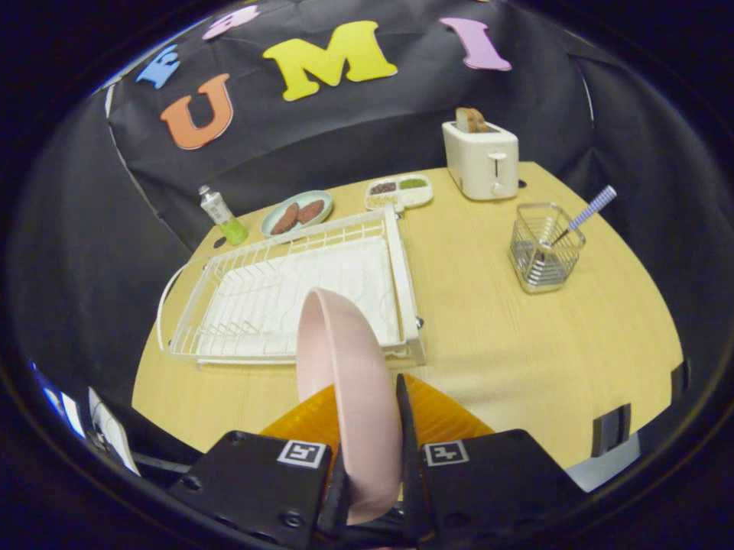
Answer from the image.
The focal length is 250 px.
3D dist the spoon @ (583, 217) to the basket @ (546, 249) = 7.7 centimeters
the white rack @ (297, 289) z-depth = 43.4 centimeters
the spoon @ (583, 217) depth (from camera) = 20.2 centimeters
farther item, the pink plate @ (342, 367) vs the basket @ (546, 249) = the basket
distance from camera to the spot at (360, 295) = 38.0 centimeters
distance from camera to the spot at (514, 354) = 24.4 centimeters
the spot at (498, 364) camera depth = 24.3 centimeters
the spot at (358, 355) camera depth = 10.6 centimeters
